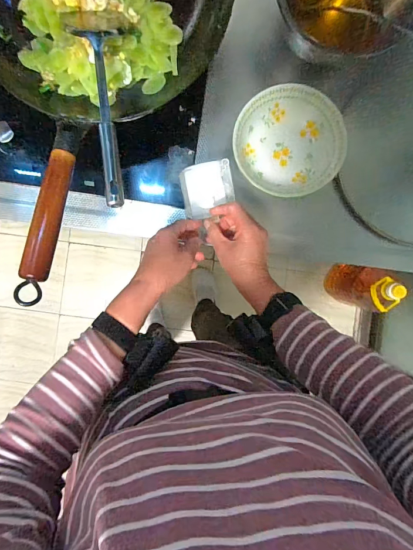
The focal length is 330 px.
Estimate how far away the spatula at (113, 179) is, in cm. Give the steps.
Endpoints: (76, 12), (122, 206)
Physical span ≈ 25.5 cm
Span in pixels = √((122 - 76)² + (206 - 12)²) = 199 px
Distance from the camera = focal length · physical span / span in pixels = 330 · 25.5 / 199 = 42.3 cm
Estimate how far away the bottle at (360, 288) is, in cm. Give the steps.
Endpoints: (325, 276), (405, 297)
Physical span ≈ 28.9 cm
Span in pixels = √((405 - 325)² + (297 - 276)²) = 83 px
Distance from the camera = focal length · physical span / span in pixels = 330 · 28.9 / 83 = 114.9 cm
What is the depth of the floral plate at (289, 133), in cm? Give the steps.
Endpoints: (231, 140), (347, 140)
Physical span ≈ 18.8 cm
Span in pixels = 347 - 231 = 116 px
Distance from the camera = focal length · physical span / span in pixels = 330 · 18.8 / 116 = 53.5 cm
